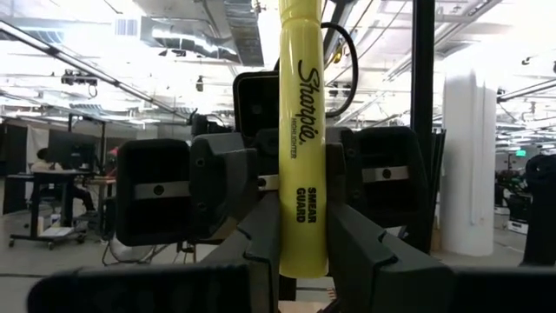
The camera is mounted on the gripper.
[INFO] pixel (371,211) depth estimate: 7 inches
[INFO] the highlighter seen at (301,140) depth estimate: 4 inches
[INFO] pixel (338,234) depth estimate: 3 inches
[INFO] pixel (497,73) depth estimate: 142 inches
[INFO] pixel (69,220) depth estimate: 148 inches
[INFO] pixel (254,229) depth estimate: 3 inches
